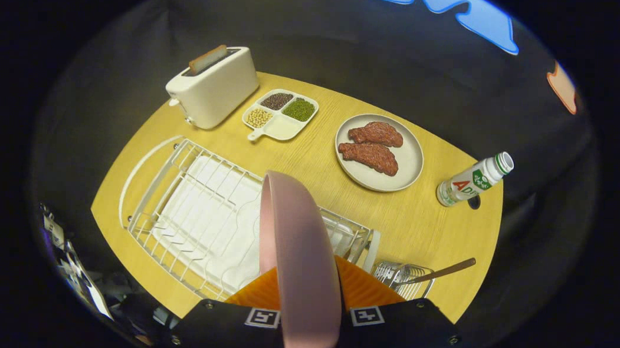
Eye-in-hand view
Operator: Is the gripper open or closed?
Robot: Closed around a pink object
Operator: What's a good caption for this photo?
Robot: A gripper works over a wooden table set with kitchen items and food.
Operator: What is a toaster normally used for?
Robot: It is used for browning slices of bread with heat.
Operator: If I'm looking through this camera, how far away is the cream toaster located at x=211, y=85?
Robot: About 340 millimeters.
